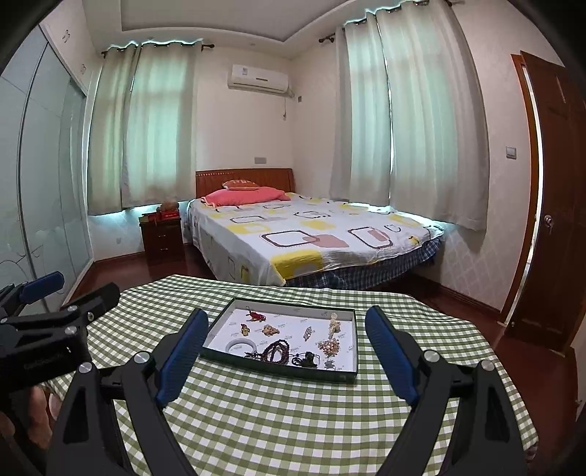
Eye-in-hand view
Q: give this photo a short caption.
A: a tray of small ornaments on a table in a bedroom, seen between robot grippers.
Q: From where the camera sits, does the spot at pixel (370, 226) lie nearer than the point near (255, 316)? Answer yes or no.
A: no
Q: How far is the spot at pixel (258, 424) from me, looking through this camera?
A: roughly 28.7 centimeters
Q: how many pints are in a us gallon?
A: 8 pints
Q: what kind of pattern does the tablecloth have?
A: it has a green and white checkered gingham pattern.
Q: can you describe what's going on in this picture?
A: black and blue robot grippers reach over a checkered table holding a shallow tray of small trinkets, with a bed, curtains and an air conditioner in the room behind.
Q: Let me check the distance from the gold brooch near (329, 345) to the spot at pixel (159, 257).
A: roughly 226.8 centimeters
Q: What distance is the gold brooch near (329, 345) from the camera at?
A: roughly 47.0 centimeters
